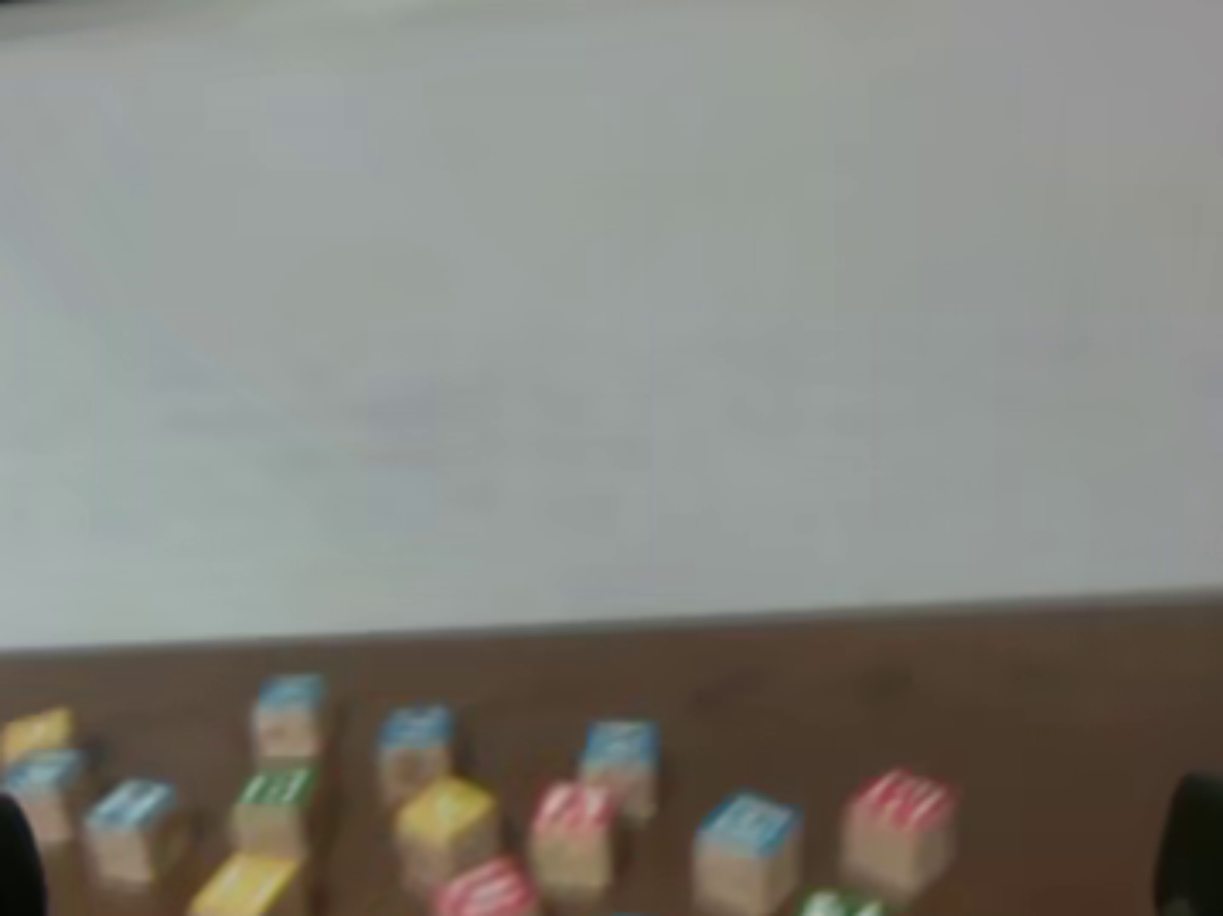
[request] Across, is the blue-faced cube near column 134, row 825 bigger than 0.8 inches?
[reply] Yes.
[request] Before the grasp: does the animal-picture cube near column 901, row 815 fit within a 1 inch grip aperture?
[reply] No.
